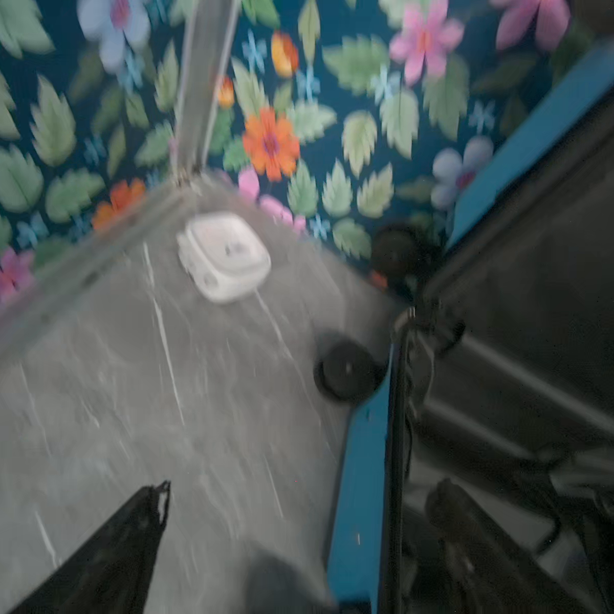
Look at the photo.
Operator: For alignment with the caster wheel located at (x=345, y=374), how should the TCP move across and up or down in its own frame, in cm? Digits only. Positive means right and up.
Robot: (4.6, -13.9)
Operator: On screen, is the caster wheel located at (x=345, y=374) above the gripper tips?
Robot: yes
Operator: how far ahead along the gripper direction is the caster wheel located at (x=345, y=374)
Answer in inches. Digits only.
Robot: 9.5
